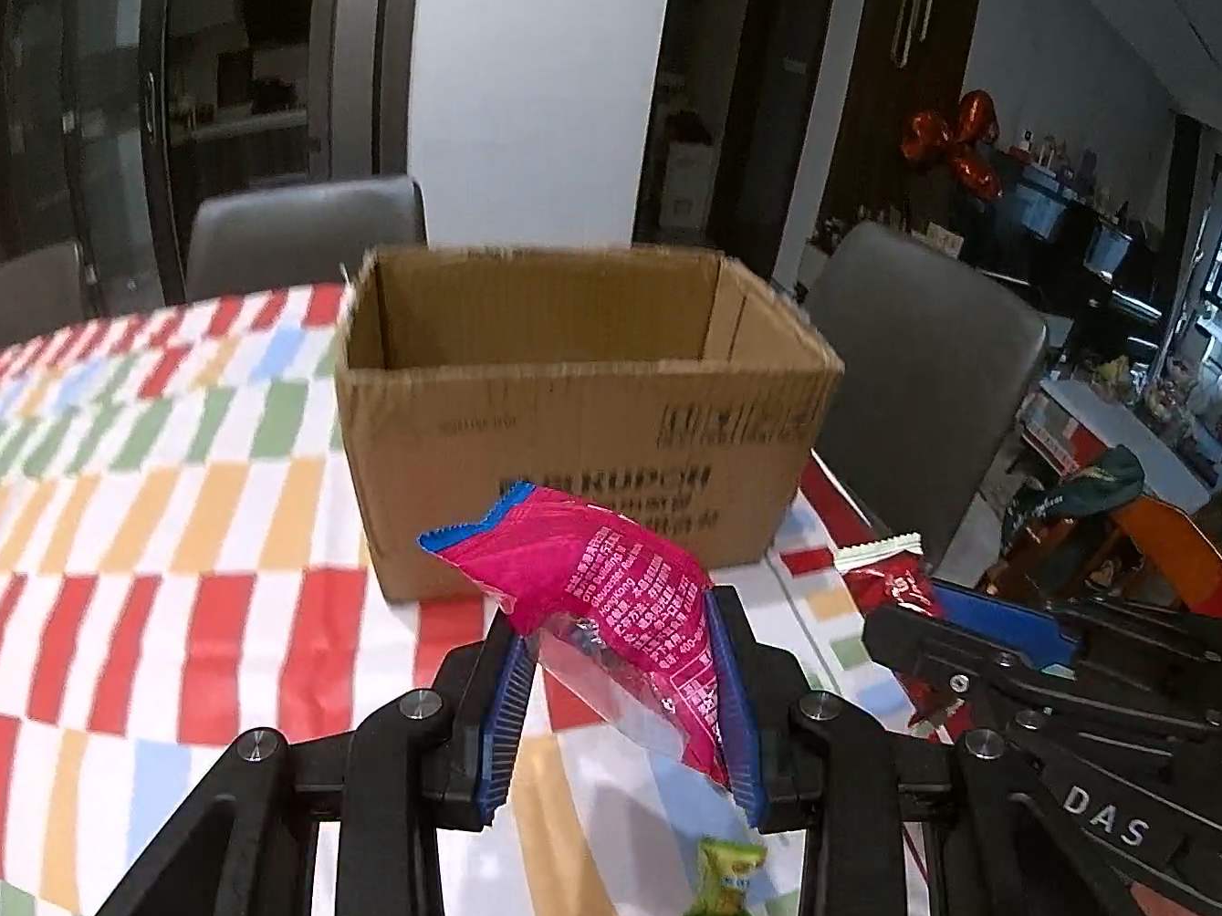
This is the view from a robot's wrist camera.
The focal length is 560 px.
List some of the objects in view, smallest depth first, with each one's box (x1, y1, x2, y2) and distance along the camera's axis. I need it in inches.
cardboard box: [336, 248, 842, 599]; 9.2 in
gray chair: [186, 175, 425, 301]; 24.7 in
gray chair: [806, 224, 1047, 567]; 25.4 in
red foil balloon: [947, 146, 1002, 203]; 74.3 in
red foil balloon: [955, 89, 999, 144]; 74.4 in
red foil balloon: [900, 110, 951, 166]; 75.1 in

